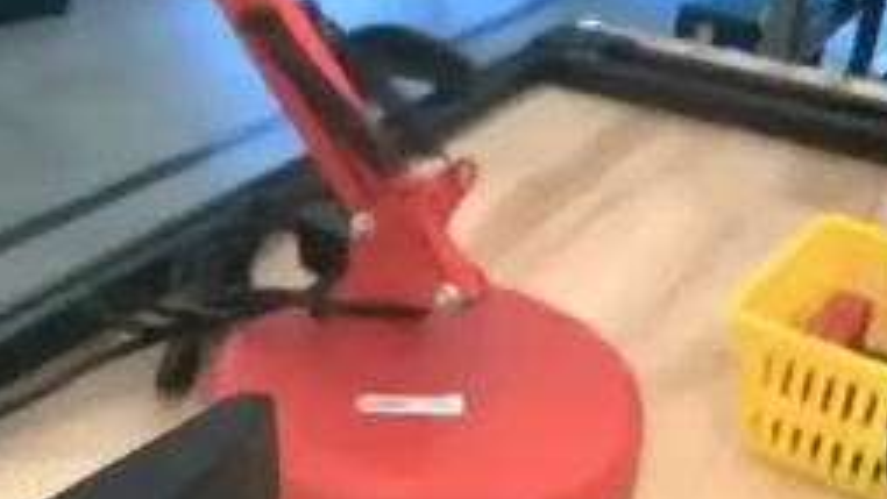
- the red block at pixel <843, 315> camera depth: 438 millimetres
